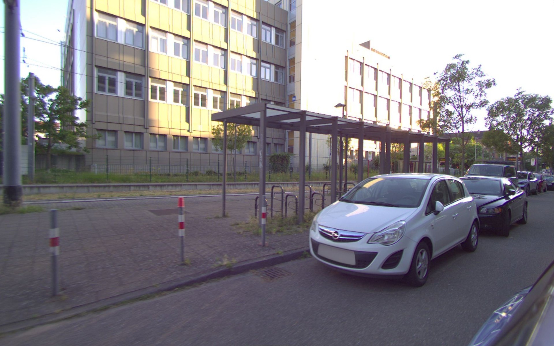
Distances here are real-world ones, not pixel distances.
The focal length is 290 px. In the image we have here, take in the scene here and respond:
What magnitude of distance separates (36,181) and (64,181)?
4.29 feet

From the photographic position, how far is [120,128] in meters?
26.0

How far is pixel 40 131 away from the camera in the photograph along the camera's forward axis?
2020cm

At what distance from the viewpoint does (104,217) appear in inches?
262

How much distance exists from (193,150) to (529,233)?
27.8 metres

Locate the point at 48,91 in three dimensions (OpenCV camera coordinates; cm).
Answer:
(-1729, -576, 2204)

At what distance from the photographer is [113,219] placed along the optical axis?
650 cm

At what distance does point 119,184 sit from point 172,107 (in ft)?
48.4

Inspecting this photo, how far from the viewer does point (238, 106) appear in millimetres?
6981

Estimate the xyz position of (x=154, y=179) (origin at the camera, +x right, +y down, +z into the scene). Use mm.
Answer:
(-8511, 686, 20468)

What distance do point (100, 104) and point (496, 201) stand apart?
2808 centimetres

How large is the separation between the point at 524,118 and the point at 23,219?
2863 cm

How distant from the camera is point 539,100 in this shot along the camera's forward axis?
22.6m

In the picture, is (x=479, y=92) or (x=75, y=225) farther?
(x=479, y=92)

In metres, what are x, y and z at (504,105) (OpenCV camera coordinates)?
(18.16, -4.84, 22.52)

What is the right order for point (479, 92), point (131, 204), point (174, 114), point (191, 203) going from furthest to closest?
point (174, 114) → point (479, 92) → point (191, 203) → point (131, 204)

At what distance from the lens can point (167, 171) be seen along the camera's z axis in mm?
25955

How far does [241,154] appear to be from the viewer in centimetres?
3395

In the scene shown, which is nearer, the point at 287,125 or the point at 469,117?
the point at 287,125

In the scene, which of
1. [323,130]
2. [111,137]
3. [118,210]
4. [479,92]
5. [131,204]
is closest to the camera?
[118,210]

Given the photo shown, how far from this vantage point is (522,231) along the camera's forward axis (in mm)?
7268

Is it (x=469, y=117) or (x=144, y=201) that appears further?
(x=469, y=117)

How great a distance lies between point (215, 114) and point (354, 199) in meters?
4.73
